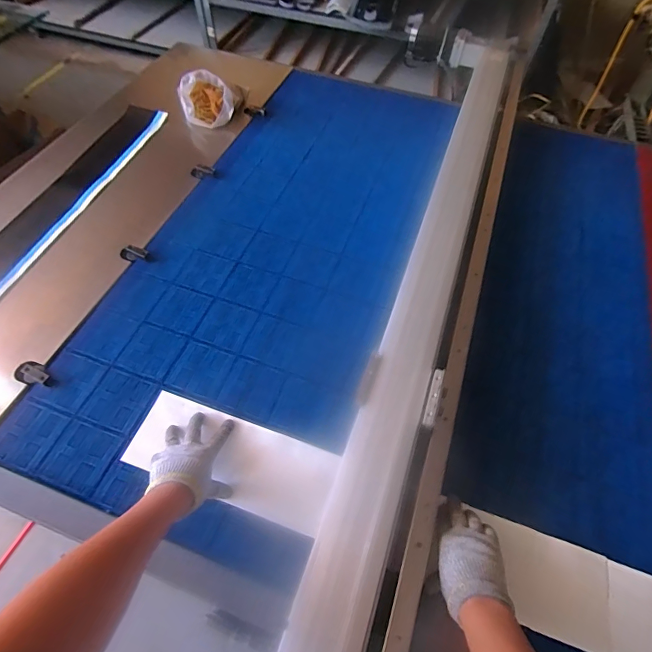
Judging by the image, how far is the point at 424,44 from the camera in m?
2.297

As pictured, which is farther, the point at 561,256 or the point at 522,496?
the point at 561,256

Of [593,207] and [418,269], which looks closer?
[418,269]

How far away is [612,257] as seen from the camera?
2.874 ft

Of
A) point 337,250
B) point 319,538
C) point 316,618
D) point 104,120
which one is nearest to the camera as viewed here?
point 316,618

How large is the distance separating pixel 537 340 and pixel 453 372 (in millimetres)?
263

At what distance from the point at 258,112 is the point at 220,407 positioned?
0.925 metres

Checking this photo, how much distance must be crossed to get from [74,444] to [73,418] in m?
0.047

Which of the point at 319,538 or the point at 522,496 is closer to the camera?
the point at 319,538

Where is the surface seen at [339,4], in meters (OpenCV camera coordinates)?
(0.077, -1.907, 2.312)

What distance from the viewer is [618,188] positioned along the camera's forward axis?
100.0 cm

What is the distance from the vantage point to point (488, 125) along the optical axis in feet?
3.207

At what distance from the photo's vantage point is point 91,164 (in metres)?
0.999

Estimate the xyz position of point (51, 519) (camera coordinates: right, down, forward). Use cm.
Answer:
(-48.0, 33.8, 68.1)

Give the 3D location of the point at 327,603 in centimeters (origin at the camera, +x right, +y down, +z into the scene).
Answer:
(0.1, 31.9, 44.9)

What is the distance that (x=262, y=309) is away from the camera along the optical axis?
0.779 metres

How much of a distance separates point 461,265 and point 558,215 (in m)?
0.411

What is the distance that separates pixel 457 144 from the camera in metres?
0.936

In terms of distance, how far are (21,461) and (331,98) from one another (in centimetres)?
122.9

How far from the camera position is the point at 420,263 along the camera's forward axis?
2.342 feet

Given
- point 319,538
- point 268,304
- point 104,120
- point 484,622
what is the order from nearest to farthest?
1. point 484,622
2. point 319,538
3. point 268,304
4. point 104,120

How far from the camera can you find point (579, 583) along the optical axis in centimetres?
54.7

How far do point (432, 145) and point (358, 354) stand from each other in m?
0.729
